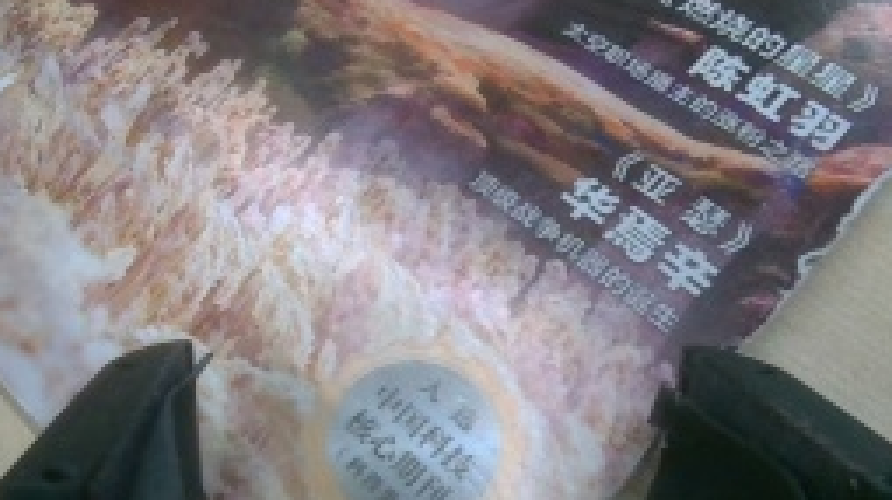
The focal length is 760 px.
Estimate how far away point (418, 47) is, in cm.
13.2
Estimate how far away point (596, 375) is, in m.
0.107
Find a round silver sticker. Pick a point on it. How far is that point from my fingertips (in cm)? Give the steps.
Where the fingertips would meet: pixel (423, 383), depth ≈ 11.2 cm
Round silver sticker: pixel (411, 435), depth ≈ 10.6 cm
Ahead = object depth - fingertip depth = 10.6 - 11.2 = -0.6 cm
Right of the fingertips ≈ -0.2 cm
Down from the fingertips ≈ 0.7 cm
Distance = √(ahead² + right² + down²) = √((-0.6)² + (-0.2)² + 0.7²) = 0.9 cm
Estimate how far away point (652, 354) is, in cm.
10.8
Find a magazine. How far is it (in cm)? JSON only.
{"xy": [442, 159], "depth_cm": 12.3}
